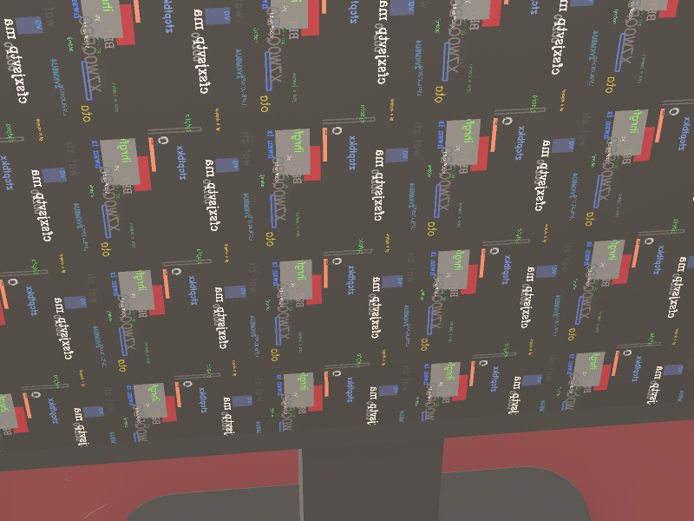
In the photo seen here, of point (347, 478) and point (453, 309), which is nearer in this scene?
point (453, 309)

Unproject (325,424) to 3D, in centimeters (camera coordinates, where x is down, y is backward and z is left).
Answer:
(6.0, -50.8, 0.8)

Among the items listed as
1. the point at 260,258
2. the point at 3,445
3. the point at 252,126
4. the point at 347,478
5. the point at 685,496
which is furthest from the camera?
the point at 685,496

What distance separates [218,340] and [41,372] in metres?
0.062

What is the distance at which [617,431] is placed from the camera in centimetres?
70.4

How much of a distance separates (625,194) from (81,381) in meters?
0.195

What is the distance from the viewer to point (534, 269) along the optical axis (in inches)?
18.46

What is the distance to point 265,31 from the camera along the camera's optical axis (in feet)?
1.304

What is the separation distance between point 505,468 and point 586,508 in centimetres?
4.3

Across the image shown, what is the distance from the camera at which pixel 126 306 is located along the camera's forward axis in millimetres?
461

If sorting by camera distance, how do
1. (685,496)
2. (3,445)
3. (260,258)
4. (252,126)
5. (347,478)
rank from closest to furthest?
1. (252,126)
2. (260,258)
3. (3,445)
4. (347,478)
5. (685,496)

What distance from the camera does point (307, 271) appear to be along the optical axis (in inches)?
18.06

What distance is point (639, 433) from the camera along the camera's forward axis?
703mm

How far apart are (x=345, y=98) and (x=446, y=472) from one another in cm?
30.0

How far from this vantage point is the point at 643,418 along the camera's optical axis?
52.6cm

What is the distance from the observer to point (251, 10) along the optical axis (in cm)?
39.3

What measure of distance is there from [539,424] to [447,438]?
181 millimetres

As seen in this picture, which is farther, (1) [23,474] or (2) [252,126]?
(1) [23,474]

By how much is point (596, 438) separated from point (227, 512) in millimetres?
190

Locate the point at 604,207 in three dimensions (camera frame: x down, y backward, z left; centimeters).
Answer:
(-1.7, -45.4, -8.4)

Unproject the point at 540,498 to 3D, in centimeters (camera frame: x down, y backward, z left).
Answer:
(11.3, -65.8, -9.2)

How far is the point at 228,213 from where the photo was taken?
0.439 meters
